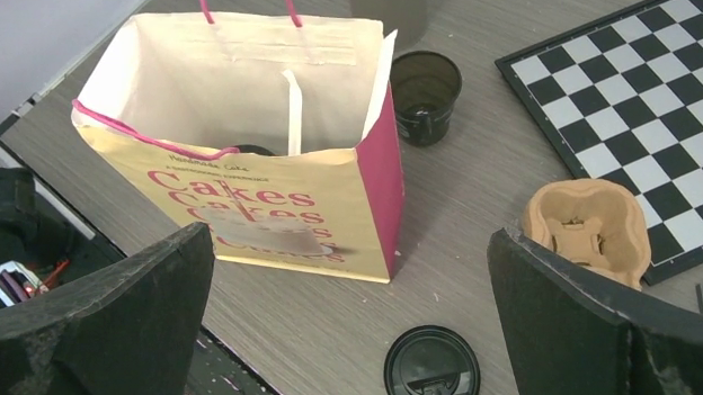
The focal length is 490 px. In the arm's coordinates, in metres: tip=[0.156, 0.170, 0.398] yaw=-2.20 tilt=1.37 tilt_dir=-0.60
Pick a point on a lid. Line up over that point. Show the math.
Lid: at (433, 374)
Where the gripper would land: (411, 375)
Offset right in the image ≈ 0.022 m
Offset up in the image ≈ 0.001 m
Image right, in the arm's axes = (cos(yaw), sin(yaw)) = (cos(-2.20), sin(-2.20)) = (-0.589, -0.808)
Image up, in the arm's axes = (-sin(yaw), cos(yaw)) = (0.808, -0.589)
Move = offset right * image right + offset up * image up = 0.022 * (-0.589, -0.808) + 0.001 * (0.808, -0.589) = (-0.012, -0.018) m
Goal = tip + move = (0.156, 0.170) + (-0.012, -0.018) = (0.144, 0.152) m
Distance to move = sqrt((-0.012)^2 + (-0.018)^2) = 0.022 m
Already lined up (within 0.02 m)? 0.022 >= 0.02, so no
